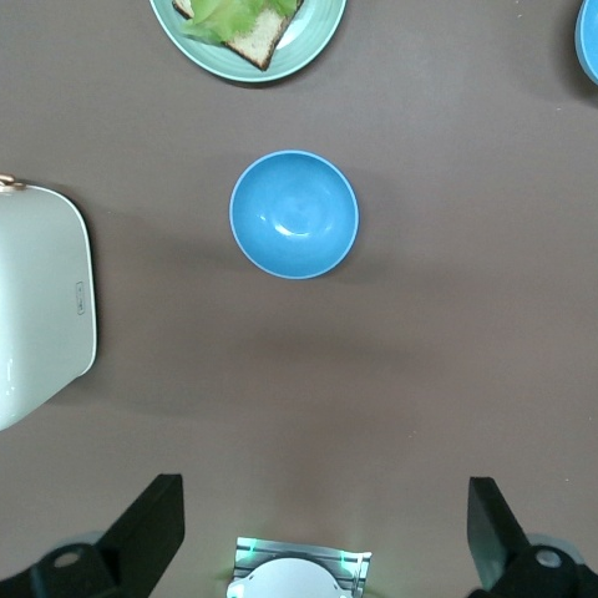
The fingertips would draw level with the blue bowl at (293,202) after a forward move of 0.394 metres.
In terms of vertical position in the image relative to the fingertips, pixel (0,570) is further down.
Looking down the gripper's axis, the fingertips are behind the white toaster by 0.294 metres.
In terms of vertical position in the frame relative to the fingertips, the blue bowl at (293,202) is further up.
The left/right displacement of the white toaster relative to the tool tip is 0.308 metres to the left.
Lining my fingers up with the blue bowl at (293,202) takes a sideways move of 0.064 metres to the left.
